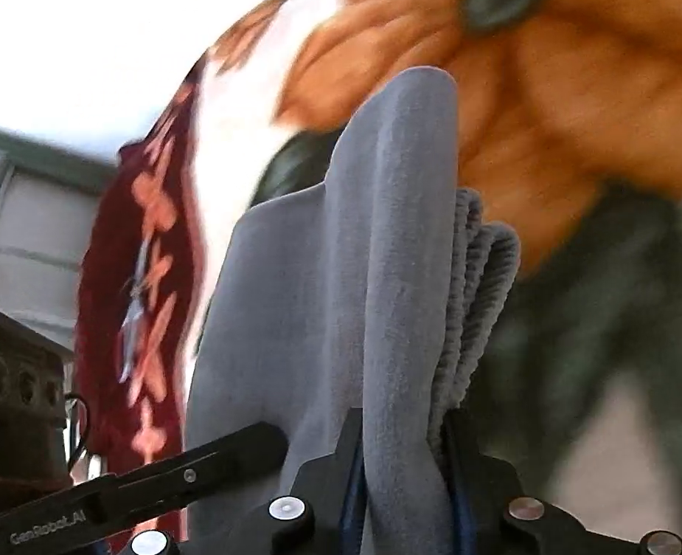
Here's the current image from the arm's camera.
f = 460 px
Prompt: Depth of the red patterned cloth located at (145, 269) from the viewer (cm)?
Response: The depth is 66.4 cm.

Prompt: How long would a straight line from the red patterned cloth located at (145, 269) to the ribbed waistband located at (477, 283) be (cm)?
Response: I get 63.9 cm.

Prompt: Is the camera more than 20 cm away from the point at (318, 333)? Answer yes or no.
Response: no

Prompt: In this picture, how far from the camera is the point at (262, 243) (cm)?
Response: Roughly 20.0 cm from the viewpoint.

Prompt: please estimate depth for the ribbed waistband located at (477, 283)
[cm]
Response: The depth is 12.6 cm.

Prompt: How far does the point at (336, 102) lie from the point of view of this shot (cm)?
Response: About 40.3 cm.

